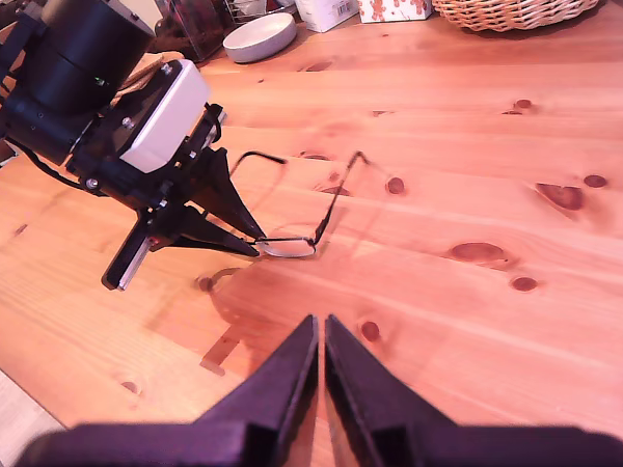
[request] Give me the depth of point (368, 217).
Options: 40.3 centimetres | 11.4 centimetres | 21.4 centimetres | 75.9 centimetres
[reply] 40.3 centimetres
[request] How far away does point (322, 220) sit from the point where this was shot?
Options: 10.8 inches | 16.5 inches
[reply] 16.5 inches
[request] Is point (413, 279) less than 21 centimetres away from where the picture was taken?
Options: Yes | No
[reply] No
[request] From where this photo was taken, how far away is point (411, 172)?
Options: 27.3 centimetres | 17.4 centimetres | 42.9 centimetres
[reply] 42.9 centimetres
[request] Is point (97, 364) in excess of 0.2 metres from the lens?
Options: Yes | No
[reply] Yes
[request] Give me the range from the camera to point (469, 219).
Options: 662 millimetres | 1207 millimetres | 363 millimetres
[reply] 363 millimetres
